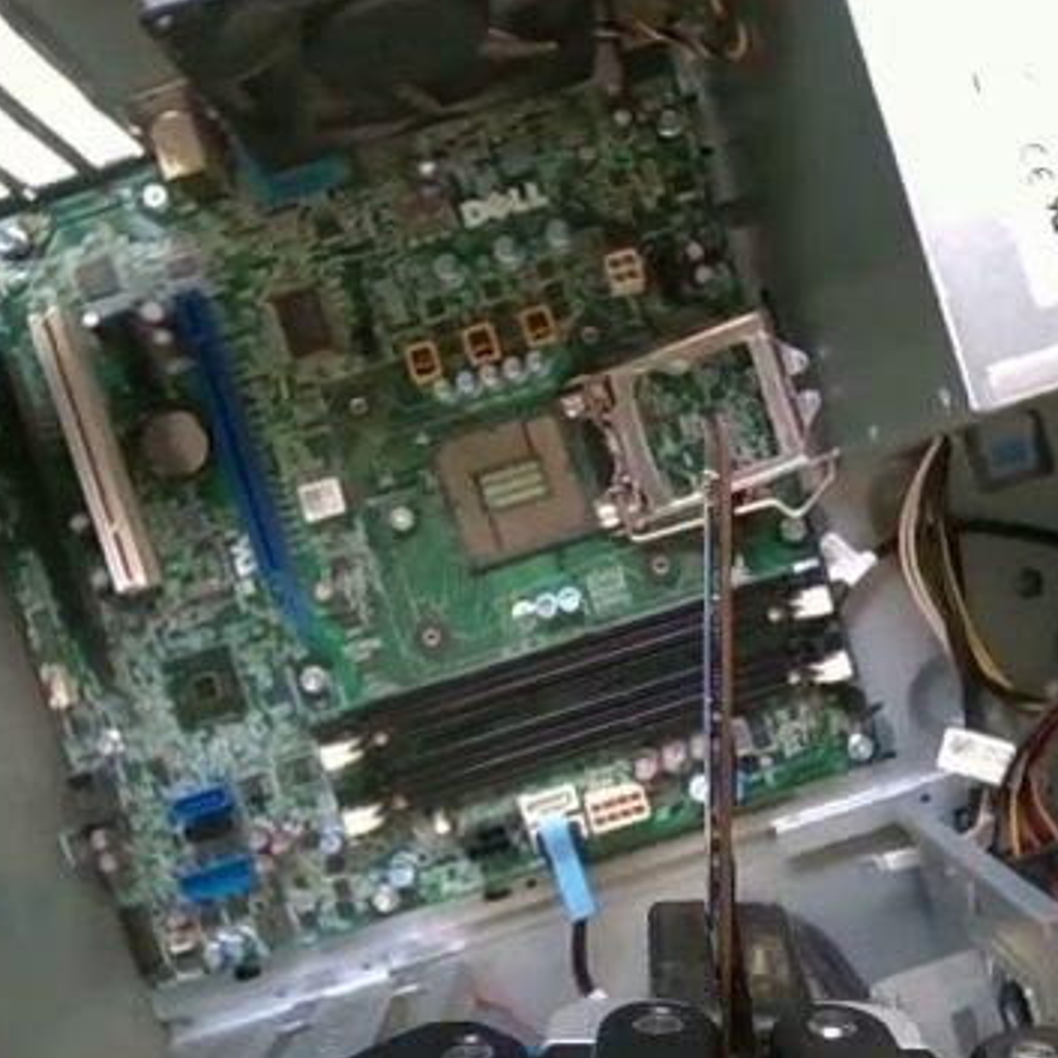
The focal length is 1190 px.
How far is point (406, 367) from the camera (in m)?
0.365
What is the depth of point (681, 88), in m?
0.366
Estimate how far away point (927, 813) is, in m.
0.351
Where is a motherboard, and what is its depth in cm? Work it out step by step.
Location: (337, 442)
Opposite edges: (25, 621), (814, 396)
Apparent size = sqrt((814 - 25)**2 + (621 - 396)**2) = 820 px
Physical size ~ 25.0 cm
Depth = focal length * physical size / apparent size = 1190 * 25.0 / 820 = 36.3 cm
